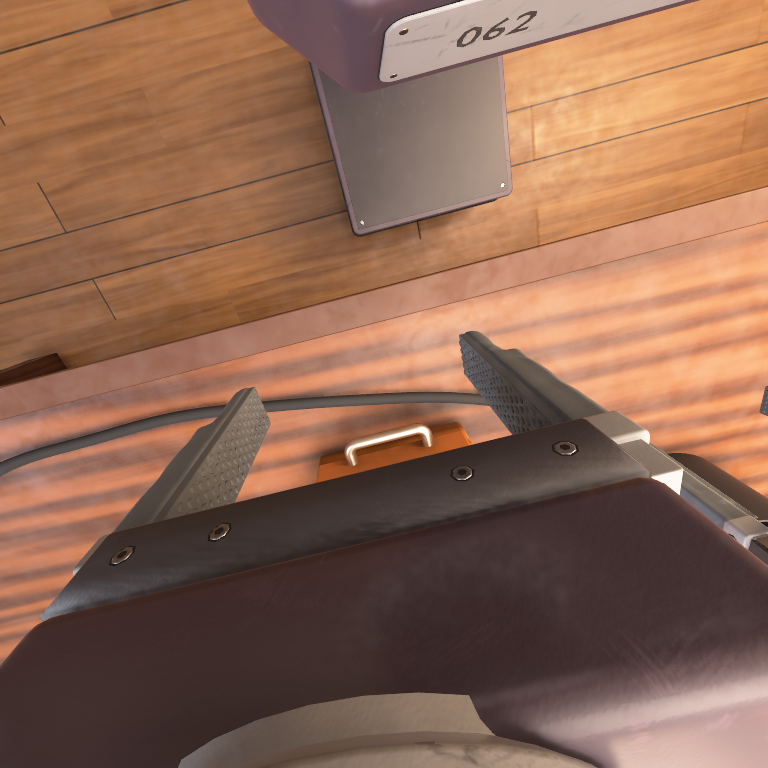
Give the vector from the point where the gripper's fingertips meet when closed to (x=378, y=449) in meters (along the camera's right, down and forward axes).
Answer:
(0.005, 0.092, 0.282)

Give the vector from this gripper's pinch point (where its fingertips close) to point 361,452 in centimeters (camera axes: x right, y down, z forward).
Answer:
(-1.9, 9.6, 28.5)

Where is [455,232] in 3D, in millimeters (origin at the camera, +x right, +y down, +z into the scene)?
(222, -471, 1061)

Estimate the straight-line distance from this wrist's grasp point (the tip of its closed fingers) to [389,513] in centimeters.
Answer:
12.6

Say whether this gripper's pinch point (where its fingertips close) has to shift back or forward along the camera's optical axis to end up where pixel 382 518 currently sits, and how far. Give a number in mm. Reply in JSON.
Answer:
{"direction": "back", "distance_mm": 123}

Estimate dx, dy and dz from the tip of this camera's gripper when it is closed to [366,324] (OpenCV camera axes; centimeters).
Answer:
(-0.9, -7.1, 23.5)

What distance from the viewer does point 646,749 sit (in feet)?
0.116

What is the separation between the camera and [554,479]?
6.1 centimetres

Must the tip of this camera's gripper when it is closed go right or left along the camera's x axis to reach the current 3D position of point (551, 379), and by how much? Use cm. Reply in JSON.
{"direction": "right", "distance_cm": 6.8}

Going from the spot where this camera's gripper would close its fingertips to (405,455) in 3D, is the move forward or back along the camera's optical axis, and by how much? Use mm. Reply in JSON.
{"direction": "forward", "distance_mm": 242}

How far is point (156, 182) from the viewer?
0.951 m

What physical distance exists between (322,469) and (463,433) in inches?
7.42

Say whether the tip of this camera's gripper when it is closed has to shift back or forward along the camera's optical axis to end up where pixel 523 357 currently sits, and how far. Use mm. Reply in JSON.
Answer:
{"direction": "back", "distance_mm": 51}

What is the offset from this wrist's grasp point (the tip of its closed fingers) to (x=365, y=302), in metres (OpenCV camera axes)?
(-0.010, -0.096, 0.224)

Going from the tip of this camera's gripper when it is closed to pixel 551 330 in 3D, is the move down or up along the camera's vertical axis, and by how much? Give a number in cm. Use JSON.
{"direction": "up", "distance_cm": 6.8}

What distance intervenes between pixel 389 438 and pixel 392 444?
0.165 feet

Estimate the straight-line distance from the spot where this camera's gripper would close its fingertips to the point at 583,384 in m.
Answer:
0.418

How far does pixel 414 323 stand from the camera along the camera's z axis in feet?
1.408

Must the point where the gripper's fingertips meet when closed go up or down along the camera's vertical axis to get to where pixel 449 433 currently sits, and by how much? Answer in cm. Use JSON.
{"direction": "down", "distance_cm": 6.7}
